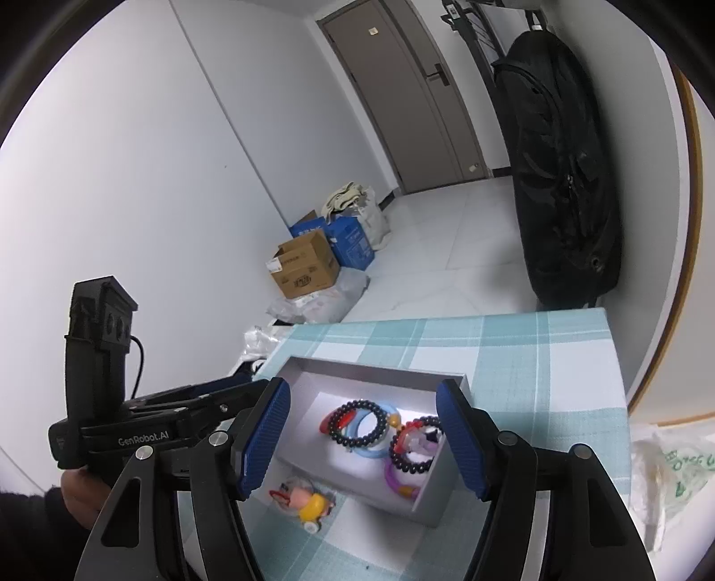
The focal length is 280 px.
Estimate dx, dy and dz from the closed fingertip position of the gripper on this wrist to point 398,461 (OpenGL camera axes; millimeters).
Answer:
(25, -76, -53)

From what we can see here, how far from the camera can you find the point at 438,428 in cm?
18.7

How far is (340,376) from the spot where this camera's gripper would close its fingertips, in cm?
13.0

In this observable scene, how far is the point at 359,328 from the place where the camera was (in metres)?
0.375

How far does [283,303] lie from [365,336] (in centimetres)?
98.0

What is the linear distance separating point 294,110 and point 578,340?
190.2 centimetres

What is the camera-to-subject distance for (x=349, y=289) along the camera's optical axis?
4.037ft

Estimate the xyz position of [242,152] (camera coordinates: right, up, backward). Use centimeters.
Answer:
(-61.0, 79.5, -112.1)

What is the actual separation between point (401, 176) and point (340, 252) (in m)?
1.485

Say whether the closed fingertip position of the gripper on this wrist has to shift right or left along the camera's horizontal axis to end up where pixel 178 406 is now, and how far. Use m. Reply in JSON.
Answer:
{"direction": "left", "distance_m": 0.108}

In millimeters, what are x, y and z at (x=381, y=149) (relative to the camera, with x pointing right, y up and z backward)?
(159, 1460, -2203)

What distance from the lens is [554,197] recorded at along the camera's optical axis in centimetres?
27.5

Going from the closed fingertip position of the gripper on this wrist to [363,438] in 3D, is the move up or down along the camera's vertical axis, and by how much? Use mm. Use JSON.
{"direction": "down", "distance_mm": 70}

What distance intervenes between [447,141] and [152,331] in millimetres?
2405

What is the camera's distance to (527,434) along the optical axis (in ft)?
0.554

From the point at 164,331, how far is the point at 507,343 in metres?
1.092

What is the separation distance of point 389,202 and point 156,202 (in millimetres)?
1991

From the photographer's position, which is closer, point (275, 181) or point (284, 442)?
point (284, 442)

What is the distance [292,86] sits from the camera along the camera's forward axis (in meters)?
1.365

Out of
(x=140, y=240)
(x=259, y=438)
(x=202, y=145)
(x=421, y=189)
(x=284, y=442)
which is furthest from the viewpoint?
(x=421, y=189)

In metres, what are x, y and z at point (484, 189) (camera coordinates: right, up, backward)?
(0.918, 0.923, -1.812)

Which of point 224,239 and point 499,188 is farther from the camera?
point 499,188

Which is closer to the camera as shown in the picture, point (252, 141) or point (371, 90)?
point (252, 141)

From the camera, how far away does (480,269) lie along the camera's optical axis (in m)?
1.090

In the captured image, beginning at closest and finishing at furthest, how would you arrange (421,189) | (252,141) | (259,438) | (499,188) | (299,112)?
(259,438) < (252,141) < (299,112) < (499,188) < (421,189)

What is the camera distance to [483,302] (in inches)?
36.87

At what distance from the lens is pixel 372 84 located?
1794 millimetres
